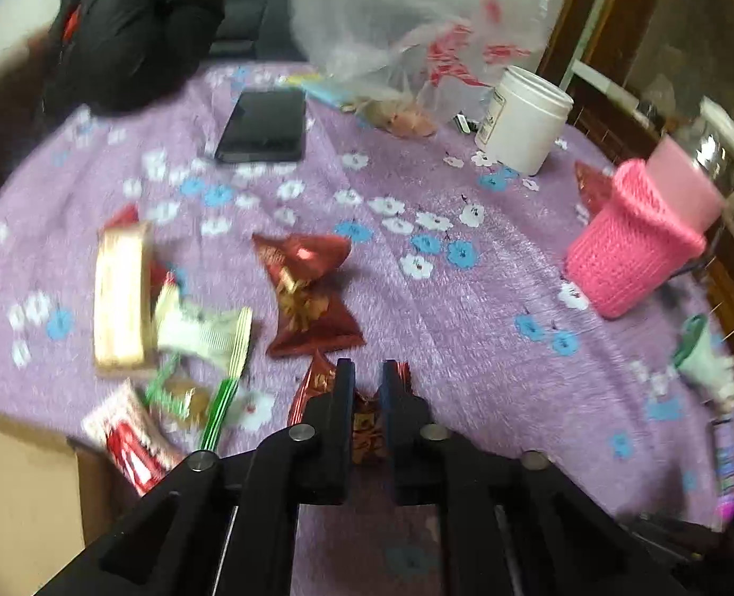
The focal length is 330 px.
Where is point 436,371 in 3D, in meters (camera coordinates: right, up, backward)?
(0.038, -0.040, -0.171)

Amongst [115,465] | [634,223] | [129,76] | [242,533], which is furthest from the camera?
[129,76]

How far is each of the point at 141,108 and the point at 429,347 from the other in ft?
1.39

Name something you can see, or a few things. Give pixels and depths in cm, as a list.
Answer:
- pink knitted cup (635, 243): 16.4 cm
- round table (476, 307): 19.9 cm
- white jar (524, 124): 26.5 cm
- black phone (264, 126): 27.0 cm

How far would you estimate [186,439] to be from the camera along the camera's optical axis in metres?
0.13

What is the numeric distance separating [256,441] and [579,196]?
401 millimetres

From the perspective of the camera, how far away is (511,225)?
0.740ft

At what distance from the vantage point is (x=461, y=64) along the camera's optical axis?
182 millimetres

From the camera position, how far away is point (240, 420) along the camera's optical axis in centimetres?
13.8

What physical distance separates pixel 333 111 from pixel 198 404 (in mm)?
311

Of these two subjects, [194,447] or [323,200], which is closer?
[194,447]

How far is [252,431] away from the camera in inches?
5.37

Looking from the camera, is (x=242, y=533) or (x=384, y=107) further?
(x=384, y=107)

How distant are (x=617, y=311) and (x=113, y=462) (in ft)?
1.10

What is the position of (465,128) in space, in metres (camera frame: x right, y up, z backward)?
(0.121, 0.207, -0.349)

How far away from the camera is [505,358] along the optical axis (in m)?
0.18

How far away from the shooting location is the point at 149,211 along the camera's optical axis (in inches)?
7.63

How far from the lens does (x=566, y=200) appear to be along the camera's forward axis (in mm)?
298
